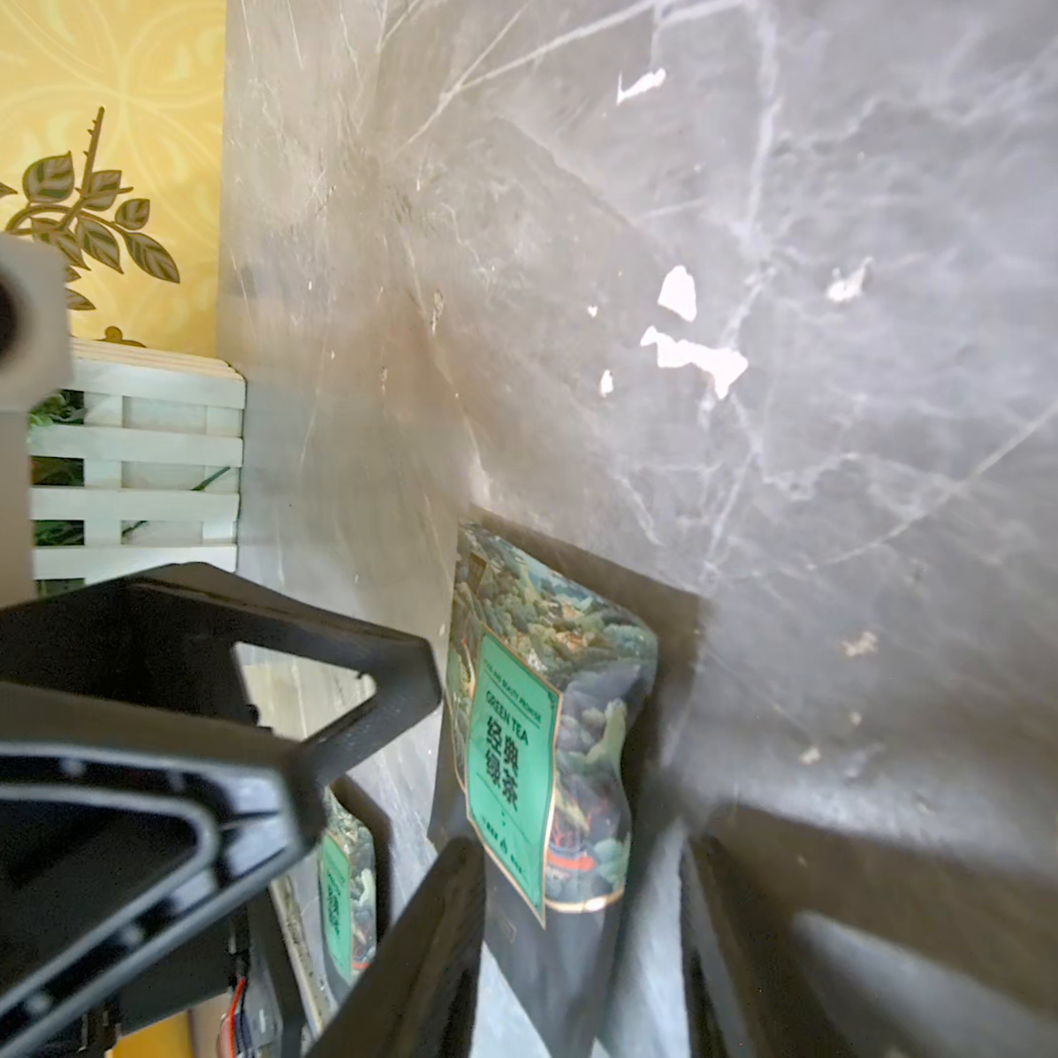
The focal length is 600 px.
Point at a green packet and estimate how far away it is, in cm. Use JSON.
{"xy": [551, 654], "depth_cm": 12.0}
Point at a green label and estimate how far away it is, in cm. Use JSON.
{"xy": [333, 864], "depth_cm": 23.4}
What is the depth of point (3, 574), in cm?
13.4
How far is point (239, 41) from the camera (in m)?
0.413
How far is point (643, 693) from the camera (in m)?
0.109
